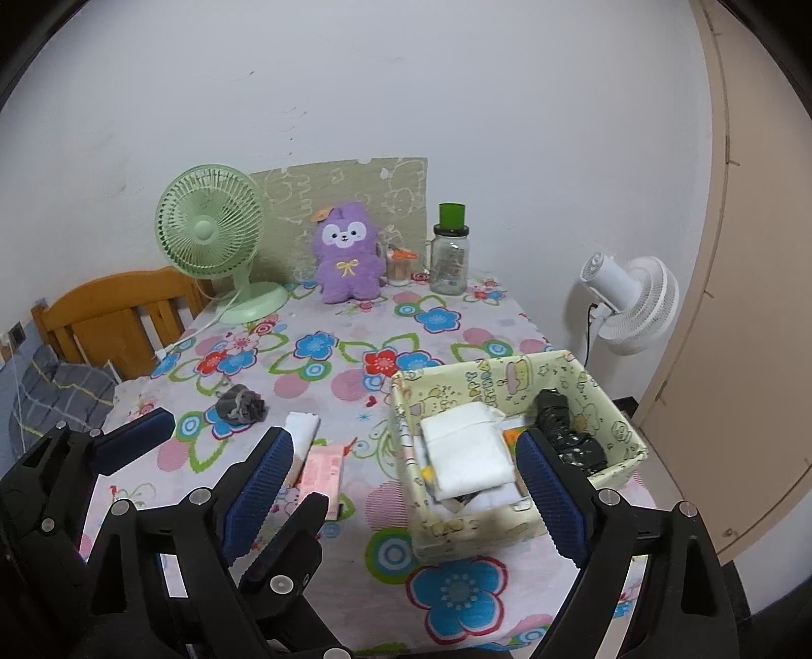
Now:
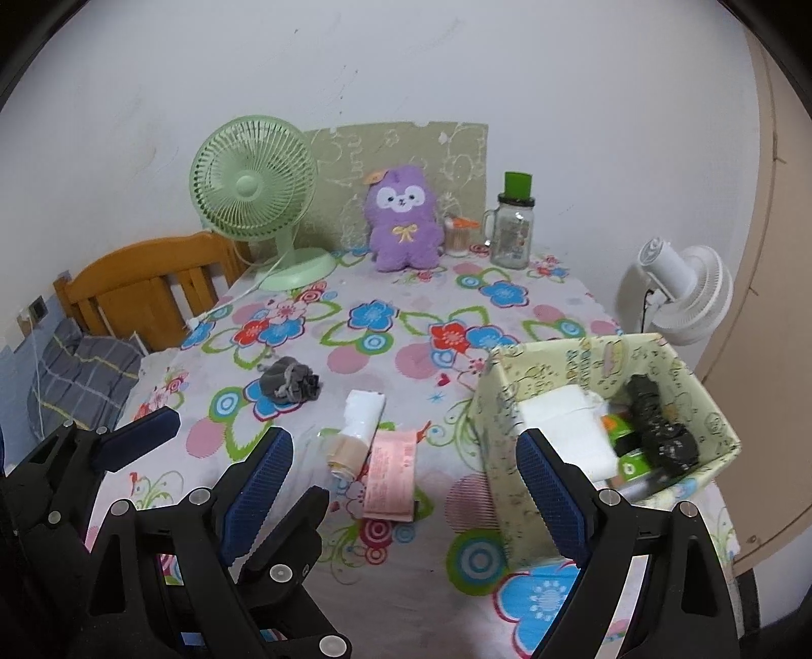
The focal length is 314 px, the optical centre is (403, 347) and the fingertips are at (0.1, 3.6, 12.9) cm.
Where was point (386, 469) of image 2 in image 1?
[315, 477]
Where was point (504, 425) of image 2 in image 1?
[397, 438]
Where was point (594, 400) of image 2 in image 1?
[494, 415]
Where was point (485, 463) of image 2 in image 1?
[400, 472]
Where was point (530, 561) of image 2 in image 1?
[439, 556]
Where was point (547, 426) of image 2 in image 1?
[446, 439]
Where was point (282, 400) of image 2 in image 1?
[235, 421]
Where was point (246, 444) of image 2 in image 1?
[206, 459]
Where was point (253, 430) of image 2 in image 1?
[212, 448]
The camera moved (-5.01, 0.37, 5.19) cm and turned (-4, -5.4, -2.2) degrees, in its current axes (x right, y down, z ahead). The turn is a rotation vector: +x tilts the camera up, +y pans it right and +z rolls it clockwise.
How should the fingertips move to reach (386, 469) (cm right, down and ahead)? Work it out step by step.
Same point in image 1: (315, 477)
Lens distortion: too large to triangulate
Depth by eye ≈ 25.2 cm
Right of the camera ≈ -1.5 cm
Down from the camera ≈ 10.4 cm
From the fingertips = (right, down, depth) - fingertips = (-1.5, 10.4, 25.2) - (0.1, 3.6, 12.9) = (-1.6, 6.8, 12.3) cm
Would the fingertips close on that exact spot? no
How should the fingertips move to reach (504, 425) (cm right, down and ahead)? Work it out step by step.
Same point in image 1: (397, 438)
Lens distortion: too large to triangulate
Depth by eye ≈ 19.2 cm
Right of the camera ≈ 6.6 cm
Down from the camera ≈ 5.1 cm
From the fingertips = (right, down, depth) - fingertips = (6.6, 5.1, 19.2) - (0.1, 3.6, 12.9) = (6.5, 1.5, 6.3) cm
Would the fingertips close on that exact spot? no
